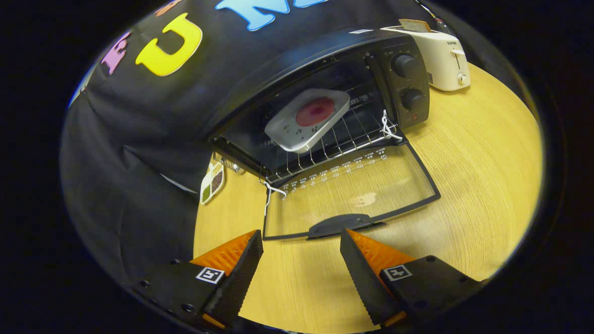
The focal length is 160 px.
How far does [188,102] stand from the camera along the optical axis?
515 millimetres

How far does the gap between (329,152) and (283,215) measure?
0.460ft

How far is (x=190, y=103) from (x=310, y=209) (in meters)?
0.667

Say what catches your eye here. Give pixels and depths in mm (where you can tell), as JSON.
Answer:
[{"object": "cream toaster", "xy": [443, 57]}, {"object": "dark handle", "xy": [343, 225], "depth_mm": 188}, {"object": "light grey tray", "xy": [306, 118], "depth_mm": 286}, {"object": "black toaster oven", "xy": [329, 67], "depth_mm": 141}, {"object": "black cloth wall", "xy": [127, 133]}, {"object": "wire rack", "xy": [324, 148]}]

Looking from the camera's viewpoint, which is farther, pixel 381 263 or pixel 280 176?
pixel 280 176

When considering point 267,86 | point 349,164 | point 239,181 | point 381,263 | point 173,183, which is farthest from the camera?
point 173,183

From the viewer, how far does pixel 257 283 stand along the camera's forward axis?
194 millimetres

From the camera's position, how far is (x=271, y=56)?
45.0 cm

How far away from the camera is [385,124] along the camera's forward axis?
0.201 m

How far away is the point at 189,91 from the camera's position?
1.571ft

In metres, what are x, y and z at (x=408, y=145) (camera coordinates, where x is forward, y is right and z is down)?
(0.188, 0.156, -0.035)

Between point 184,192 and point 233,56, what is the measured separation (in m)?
0.701

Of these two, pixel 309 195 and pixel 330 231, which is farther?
pixel 309 195

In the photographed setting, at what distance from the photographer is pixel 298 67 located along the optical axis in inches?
5.51

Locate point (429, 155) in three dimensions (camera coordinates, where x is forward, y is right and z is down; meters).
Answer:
(0.183, 0.199, -0.020)

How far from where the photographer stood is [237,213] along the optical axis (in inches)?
13.34

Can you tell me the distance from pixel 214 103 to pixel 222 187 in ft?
1.286

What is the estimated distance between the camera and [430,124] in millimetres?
210
